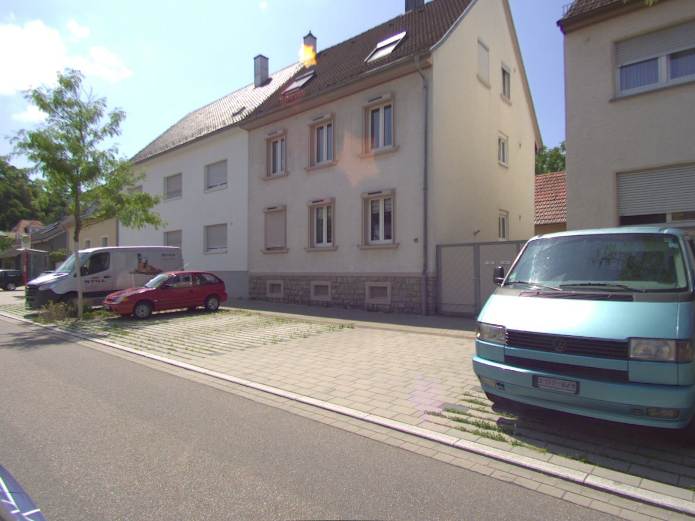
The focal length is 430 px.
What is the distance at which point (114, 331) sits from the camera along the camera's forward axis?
1108 centimetres

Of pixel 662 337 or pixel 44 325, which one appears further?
pixel 44 325

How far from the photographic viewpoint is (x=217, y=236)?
1997 cm

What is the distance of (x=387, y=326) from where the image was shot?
1096 centimetres

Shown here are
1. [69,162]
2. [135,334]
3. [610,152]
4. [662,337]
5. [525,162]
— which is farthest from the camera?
[525,162]

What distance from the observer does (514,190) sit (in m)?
17.7

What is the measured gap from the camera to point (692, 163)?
28.9ft

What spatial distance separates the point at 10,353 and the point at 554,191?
25.8 metres

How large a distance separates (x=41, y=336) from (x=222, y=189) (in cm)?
1071

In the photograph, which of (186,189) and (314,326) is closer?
(314,326)

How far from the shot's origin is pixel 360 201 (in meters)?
14.3

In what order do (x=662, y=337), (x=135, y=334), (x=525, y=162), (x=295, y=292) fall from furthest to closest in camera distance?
1. (x=525, y=162)
2. (x=295, y=292)
3. (x=135, y=334)
4. (x=662, y=337)

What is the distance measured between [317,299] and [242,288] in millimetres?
4492

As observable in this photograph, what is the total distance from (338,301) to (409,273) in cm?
296

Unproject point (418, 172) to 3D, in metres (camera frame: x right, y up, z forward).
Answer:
(2.11, 2.52, 12.84)

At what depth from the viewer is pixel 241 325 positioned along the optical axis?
38.5ft

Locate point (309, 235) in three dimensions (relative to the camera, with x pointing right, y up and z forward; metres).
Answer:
(-1.37, 0.90, 15.77)

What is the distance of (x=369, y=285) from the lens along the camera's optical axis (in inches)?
549

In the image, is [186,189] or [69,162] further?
[186,189]

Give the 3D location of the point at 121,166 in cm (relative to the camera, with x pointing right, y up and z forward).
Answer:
(-762, 308, 1447)

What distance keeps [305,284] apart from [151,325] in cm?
557

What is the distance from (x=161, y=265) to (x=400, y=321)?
10.0 meters

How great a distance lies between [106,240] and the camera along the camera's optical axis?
2797cm
